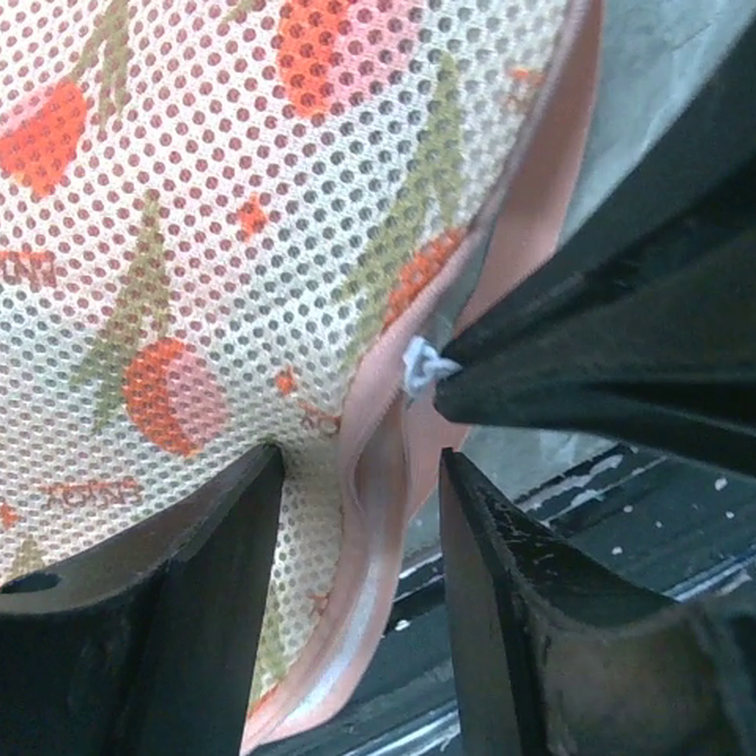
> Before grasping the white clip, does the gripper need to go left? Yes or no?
no
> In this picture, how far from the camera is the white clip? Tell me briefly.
About 12.4 cm from the camera.
